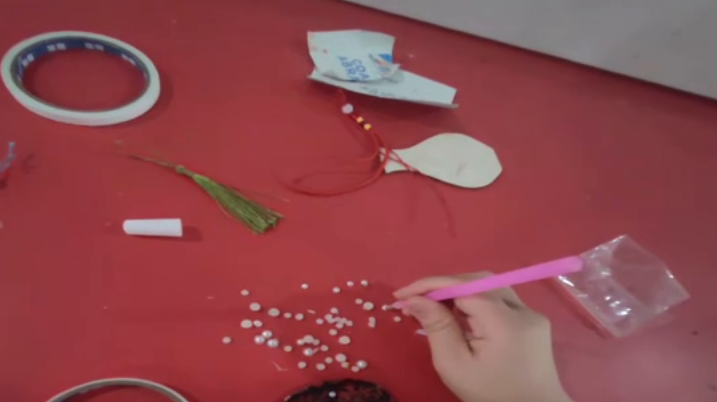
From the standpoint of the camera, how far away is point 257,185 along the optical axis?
11.41 inches

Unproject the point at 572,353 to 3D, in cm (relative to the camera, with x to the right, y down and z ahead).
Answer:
(15.2, 14.0, 28.8)

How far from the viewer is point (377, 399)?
0.212 m

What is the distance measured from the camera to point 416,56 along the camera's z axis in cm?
44.2

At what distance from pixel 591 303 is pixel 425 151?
196 millimetres

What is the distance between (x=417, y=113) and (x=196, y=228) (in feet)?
0.739

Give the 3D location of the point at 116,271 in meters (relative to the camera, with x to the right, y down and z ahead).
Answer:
(-0.138, 0.050, 0.222)

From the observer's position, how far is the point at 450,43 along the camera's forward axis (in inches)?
18.47

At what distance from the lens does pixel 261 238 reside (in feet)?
0.867

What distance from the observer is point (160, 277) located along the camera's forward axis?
0.228 metres

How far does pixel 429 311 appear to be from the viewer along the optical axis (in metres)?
0.220

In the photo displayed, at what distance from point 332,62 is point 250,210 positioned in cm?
19.1

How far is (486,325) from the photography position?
203 millimetres

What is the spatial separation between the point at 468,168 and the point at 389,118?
0.265ft

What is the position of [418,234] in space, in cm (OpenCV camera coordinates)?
(4.2, 3.3, 31.0)

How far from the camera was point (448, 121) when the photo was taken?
1.311 feet
